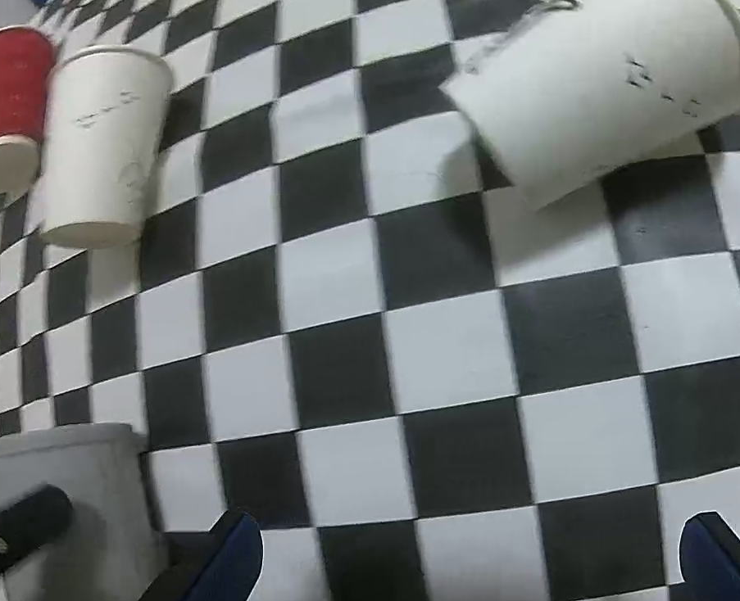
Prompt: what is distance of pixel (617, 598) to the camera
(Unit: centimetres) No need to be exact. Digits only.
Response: 14

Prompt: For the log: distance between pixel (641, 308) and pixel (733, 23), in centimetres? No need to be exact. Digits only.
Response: 11

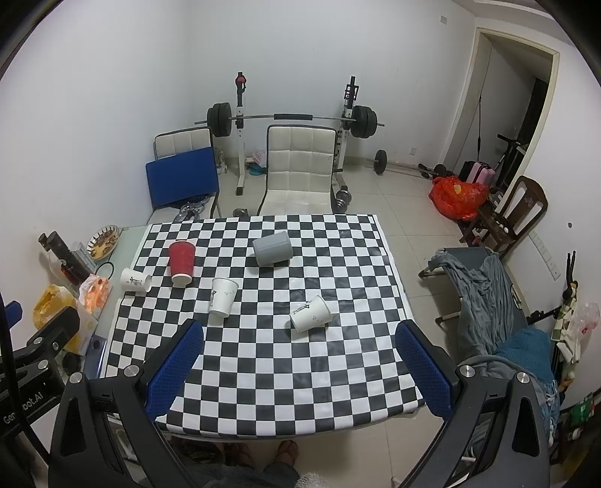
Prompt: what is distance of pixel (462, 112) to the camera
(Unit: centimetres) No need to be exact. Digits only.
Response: 190

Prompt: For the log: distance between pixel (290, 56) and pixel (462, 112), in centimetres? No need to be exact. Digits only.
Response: 212

